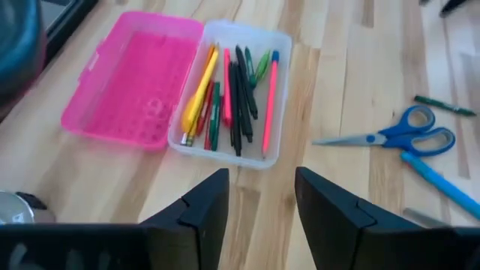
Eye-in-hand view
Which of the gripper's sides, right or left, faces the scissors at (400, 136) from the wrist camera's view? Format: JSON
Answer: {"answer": "right"}
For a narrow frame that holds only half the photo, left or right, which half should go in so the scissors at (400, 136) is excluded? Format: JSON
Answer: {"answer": "left"}
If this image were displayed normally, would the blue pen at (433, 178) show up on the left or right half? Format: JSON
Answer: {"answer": "right"}
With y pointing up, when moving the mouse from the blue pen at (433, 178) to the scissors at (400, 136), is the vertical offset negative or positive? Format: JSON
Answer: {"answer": "positive"}
